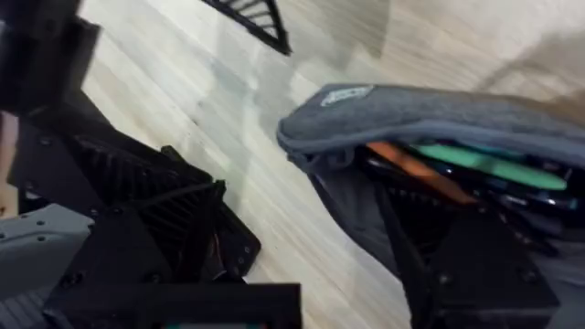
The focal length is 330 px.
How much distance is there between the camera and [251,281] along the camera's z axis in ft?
1.40

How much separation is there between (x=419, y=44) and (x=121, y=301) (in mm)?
243

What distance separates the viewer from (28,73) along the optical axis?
0.17 meters

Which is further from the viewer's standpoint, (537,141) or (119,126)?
(119,126)

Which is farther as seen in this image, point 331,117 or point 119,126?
point 119,126

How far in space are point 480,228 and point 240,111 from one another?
0.28 metres

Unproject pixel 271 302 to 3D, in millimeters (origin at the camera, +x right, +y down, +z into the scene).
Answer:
(-8, 45, 105)

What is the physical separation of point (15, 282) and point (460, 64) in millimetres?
377

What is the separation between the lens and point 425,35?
9.65 inches

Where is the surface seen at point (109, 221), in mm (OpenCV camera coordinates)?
(-87, 29, 156)

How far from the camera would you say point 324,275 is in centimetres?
35.1

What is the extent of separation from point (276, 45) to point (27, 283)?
0.28 m

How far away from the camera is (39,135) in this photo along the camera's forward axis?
0.17 meters

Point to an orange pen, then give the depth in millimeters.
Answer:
[416,169], 217 millimeters

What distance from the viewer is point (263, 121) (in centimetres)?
35.7

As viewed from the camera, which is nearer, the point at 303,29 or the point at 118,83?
the point at 303,29

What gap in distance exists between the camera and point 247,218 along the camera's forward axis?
0.41 meters

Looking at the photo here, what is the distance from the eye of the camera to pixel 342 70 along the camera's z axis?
0.29 m
